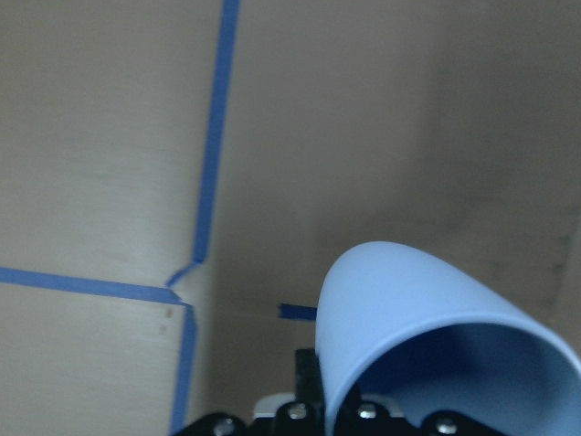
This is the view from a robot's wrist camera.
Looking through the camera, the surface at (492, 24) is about 9.9 in away.
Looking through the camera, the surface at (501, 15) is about 9.8 in away.
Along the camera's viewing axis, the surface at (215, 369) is 11.3 in out.
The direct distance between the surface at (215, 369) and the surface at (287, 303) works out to 2.7 in.
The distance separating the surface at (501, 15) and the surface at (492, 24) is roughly 0.3 in.
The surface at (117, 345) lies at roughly 11.1 in from the camera.
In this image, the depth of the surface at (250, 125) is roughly 10.2 in.
